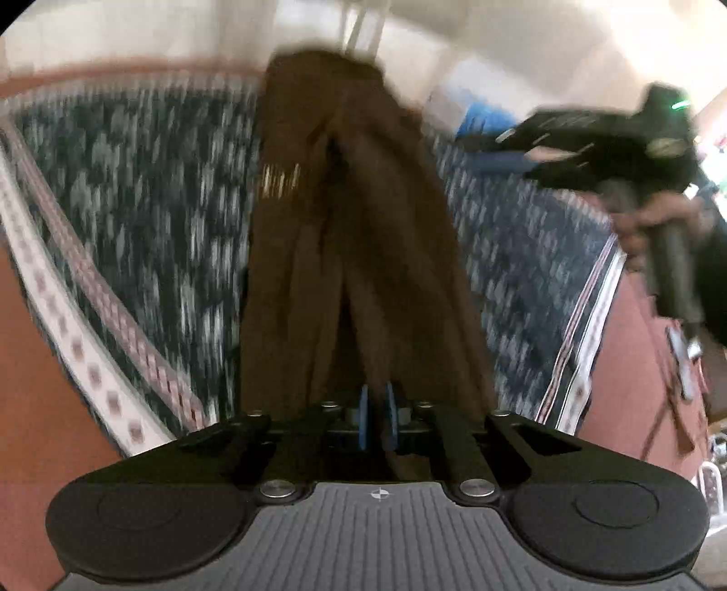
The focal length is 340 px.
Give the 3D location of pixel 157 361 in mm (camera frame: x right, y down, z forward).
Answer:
(-123, 30, 162)

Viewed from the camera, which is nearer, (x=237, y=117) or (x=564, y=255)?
(x=237, y=117)

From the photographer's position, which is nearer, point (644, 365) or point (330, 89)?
point (330, 89)

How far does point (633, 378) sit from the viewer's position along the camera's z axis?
13.40 inches

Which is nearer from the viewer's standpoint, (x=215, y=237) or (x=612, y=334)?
(x=215, y=237)

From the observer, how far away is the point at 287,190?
0.235 metres

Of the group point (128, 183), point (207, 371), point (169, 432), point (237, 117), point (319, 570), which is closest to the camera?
point (319, 570)

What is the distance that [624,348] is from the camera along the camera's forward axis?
1.183 ft

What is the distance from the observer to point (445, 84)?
440 millimetres

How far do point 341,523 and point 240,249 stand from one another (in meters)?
0.203

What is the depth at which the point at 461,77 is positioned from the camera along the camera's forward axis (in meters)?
0.429

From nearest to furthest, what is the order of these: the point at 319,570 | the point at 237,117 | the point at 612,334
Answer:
the point at 319,570, the point at 237,117, the point at 612,334

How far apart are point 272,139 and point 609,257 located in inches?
21.31

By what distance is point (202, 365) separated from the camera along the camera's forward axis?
0.172m

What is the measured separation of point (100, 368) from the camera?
5.65 inches

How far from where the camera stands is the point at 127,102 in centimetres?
24.1

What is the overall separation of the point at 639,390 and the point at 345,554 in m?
0.467

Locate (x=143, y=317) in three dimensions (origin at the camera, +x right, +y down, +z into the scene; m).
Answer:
(-0.139, 0.005, 0.169)

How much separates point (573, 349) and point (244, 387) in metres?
0.308

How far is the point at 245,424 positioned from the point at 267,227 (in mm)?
162

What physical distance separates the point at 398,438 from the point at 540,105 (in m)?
0.617

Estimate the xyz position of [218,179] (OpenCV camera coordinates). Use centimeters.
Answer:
(-12.7, -10.4, 23.9)

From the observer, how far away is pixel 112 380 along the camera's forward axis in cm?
14.5
